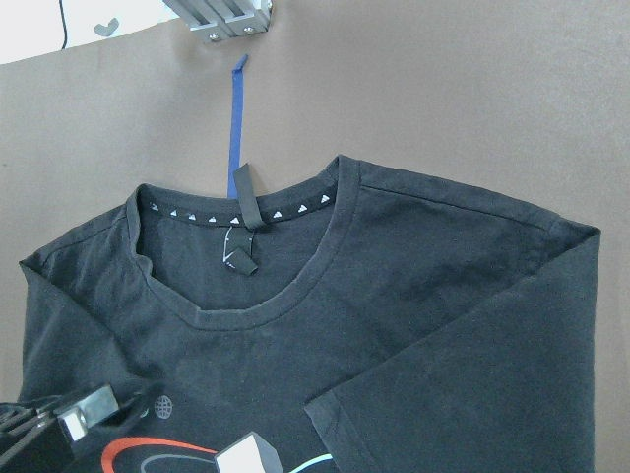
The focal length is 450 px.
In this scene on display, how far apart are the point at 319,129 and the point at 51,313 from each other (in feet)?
0.96

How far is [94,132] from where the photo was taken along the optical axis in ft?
1.42

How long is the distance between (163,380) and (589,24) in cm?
39.7

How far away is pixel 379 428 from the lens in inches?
11.77

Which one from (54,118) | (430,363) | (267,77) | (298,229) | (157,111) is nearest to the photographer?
(430,363)

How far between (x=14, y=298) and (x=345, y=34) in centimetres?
39.5

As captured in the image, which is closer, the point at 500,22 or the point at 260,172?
the point at 500,22

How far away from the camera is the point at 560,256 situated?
0.897 feet

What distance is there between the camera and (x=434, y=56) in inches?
12.79

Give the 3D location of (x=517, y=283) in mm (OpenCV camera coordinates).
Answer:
(125, 30, 282)

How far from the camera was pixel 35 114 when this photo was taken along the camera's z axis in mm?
466

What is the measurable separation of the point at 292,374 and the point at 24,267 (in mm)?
281

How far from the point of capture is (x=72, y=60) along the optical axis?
18.00 inches

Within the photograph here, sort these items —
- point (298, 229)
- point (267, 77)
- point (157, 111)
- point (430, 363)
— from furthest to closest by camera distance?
point (157, 111) → point (267, 77) → point (298, 229) → point (430, 363)

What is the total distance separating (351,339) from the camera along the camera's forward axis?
316mm

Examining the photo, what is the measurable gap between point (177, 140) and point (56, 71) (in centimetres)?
18.0

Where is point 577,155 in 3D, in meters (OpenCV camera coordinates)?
(0.163, -0.050, 0.284)

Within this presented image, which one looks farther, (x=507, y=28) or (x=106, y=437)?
(x=106, y=437)

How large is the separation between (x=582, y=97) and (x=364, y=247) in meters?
0.17

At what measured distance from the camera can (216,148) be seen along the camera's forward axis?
382 millimetres

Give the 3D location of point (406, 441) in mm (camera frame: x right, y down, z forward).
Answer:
(58, 133, 292)

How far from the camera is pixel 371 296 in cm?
31.5

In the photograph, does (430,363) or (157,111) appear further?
(157,111)
